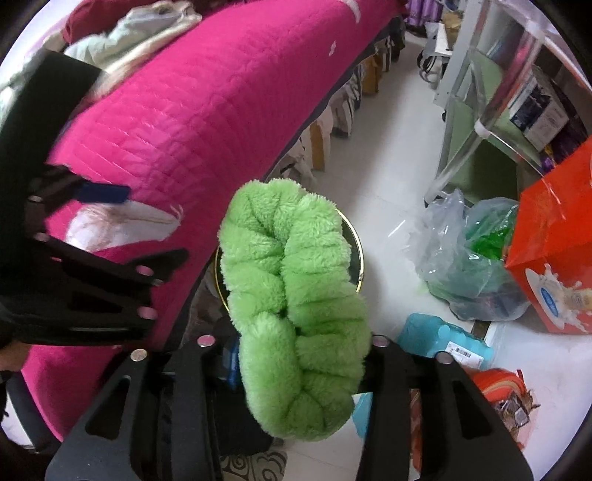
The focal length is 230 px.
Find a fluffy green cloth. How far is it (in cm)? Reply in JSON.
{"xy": [296, 295], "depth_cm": 7.5}
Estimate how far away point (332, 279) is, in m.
0.07
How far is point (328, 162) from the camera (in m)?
0.64
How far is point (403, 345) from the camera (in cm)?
46.9
